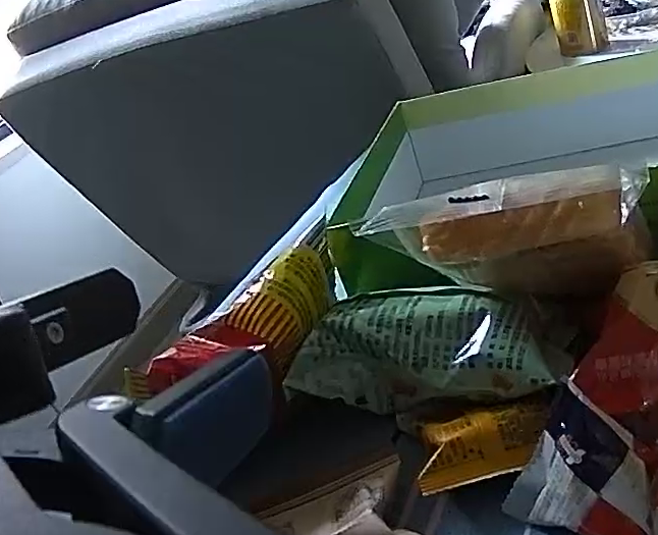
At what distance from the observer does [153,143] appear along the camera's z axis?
3.008 feet

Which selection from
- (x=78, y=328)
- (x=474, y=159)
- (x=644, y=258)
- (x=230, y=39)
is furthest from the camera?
(x=230, y=39)

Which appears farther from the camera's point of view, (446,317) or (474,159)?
(474,159)

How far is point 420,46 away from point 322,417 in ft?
1.928

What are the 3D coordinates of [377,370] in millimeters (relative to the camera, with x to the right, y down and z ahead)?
(20, 45, 328)

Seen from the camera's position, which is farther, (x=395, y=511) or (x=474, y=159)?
(x=474, y=159)

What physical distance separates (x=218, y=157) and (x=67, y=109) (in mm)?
203

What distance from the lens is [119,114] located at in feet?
2.893

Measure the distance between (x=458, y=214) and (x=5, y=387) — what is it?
0.184m

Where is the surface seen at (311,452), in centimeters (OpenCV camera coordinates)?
(-1.1, 8.4, 34.0)

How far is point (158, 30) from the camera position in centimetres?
78.4

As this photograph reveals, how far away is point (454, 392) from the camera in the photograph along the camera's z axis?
0.992 ft

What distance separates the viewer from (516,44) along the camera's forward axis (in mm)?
1082

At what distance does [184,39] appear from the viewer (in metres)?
0.764

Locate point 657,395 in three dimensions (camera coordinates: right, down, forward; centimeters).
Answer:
(10.7, 4.5, 23.3)

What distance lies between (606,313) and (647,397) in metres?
0.066

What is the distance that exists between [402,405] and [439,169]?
11.00 inches

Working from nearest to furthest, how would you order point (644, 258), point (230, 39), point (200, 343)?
point (644, 258) < point (200, 343) < point (230, 39)

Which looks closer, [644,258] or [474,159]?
[644,258]

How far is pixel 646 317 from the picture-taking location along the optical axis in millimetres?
261

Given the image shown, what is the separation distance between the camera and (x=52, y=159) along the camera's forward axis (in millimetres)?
981

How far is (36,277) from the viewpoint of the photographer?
1.329 meters

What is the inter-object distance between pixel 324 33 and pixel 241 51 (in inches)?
3.76
